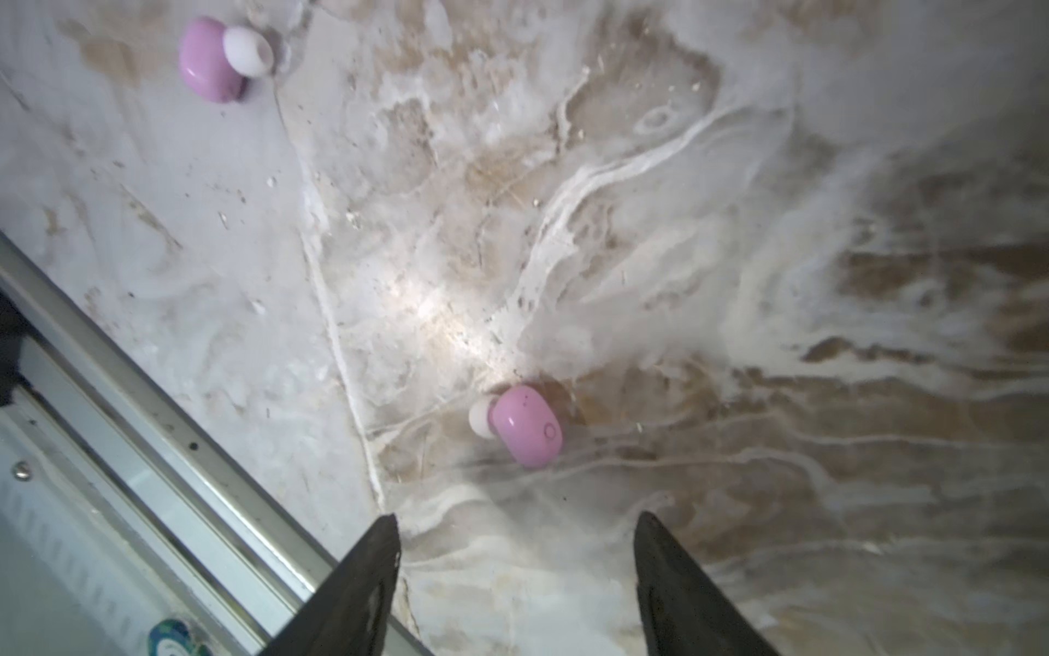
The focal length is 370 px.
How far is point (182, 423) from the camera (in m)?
0.16
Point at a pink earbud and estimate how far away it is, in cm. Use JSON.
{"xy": [515, 415], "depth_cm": 10.0}
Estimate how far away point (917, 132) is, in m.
0.08
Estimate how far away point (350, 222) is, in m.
0.12
